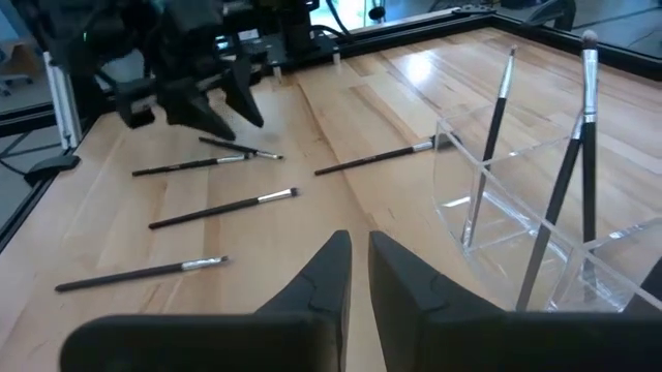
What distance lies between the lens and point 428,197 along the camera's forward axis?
11.47 inches

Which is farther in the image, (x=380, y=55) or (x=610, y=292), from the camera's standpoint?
(x=380, y=55)

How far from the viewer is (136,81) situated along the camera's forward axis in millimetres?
323

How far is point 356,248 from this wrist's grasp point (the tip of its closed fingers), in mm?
152

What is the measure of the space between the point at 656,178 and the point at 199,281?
0.375 meters

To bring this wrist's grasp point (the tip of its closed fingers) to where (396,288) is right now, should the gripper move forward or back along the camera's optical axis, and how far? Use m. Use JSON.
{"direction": "back", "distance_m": 0.032}

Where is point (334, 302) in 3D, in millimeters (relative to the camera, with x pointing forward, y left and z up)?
(62, -1, -21)

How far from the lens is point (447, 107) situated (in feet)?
1.347

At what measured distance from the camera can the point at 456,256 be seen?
240mm

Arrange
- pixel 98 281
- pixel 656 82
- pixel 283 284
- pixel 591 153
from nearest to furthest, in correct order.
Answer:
pixel 591 153 → pixel 283 284 → pixel 98 281 → pixel 656 82

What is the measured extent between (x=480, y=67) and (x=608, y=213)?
311mm

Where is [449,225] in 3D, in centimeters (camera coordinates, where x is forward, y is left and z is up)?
(26.3, -9.5, -2.9)

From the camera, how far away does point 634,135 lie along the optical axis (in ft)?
1.043

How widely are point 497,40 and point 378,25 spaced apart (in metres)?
0.232

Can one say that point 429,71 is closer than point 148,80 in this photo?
No

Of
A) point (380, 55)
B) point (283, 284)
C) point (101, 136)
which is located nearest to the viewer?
point (283, 284)

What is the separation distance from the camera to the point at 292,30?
56.5 centimetres

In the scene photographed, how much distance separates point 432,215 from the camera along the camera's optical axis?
0.274 metres

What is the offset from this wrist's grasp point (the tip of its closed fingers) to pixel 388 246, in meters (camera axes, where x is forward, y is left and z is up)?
(-0.017, -0.006, 0.003)

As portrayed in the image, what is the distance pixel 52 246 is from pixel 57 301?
0.078 meters

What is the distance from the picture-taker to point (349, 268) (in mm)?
80

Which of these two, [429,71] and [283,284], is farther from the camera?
[429,71]

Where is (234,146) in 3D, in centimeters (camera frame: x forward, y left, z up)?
(40.3, 11.2, 5.1)

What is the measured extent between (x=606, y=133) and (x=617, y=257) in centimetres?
16.8

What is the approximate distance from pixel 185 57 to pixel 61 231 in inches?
8.44

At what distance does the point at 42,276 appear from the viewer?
282mm

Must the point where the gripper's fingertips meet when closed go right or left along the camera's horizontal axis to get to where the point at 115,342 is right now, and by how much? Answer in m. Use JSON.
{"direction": "left", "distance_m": 0.033}
